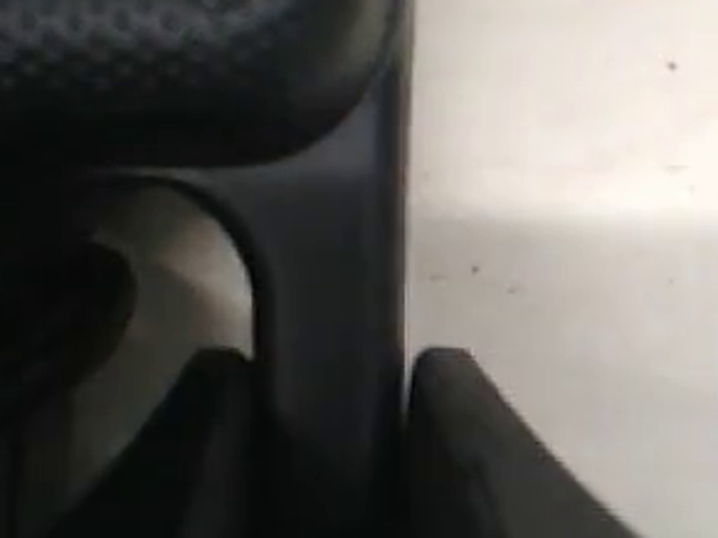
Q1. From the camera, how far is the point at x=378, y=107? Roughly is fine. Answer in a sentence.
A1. The camera is 113mm from the point at x=378, y=107.

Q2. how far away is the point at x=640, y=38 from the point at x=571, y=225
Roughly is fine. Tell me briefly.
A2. Estimated: 25mm.

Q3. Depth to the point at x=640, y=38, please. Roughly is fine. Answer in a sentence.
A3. Its depth is about 151mm.

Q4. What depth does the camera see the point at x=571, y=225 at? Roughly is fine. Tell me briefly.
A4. 151mm.

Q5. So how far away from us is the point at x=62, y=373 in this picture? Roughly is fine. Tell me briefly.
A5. About 125mm from the camera.

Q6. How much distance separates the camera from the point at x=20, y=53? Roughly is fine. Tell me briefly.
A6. Close to 93mm.

